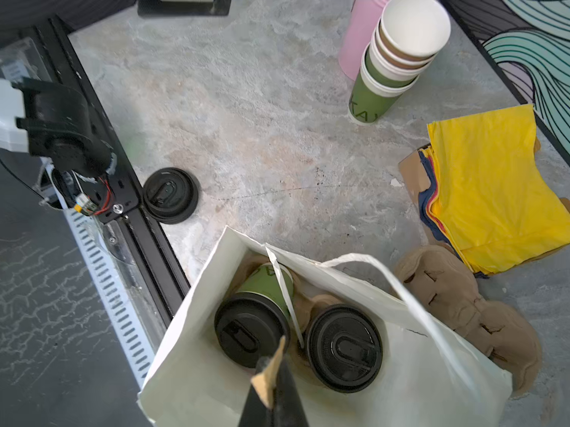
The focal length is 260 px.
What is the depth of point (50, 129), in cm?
30.0
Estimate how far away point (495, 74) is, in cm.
52.2
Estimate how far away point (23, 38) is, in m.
0.500
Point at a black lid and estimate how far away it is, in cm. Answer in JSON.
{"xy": [343, 337], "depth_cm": 30.0}
